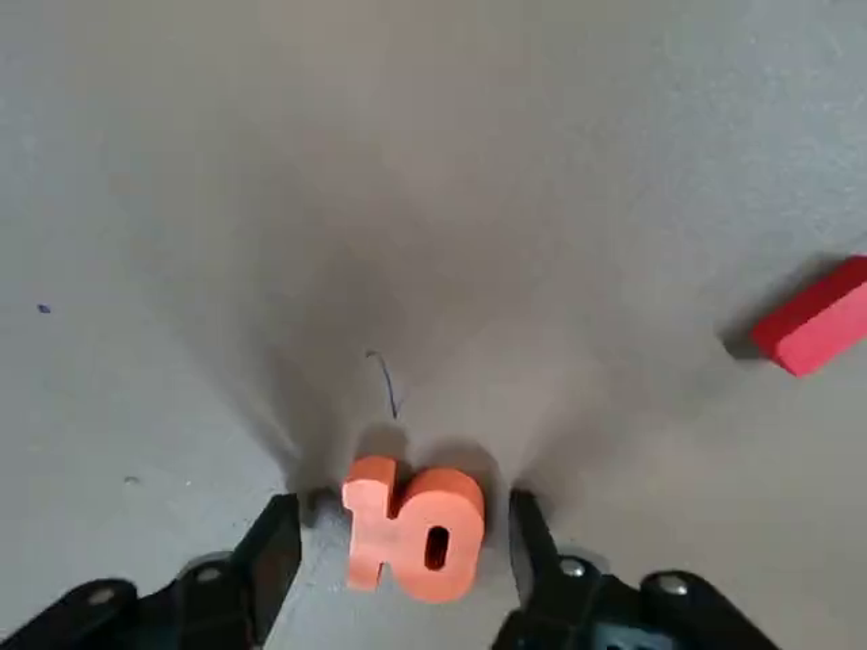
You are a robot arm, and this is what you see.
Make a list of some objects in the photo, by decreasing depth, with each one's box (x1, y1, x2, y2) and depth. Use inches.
1. orange number ten toy: [343, 456, 485, 603]; 5.8 in
2. red block: [752, 256, 867, 376]; 4.8 in

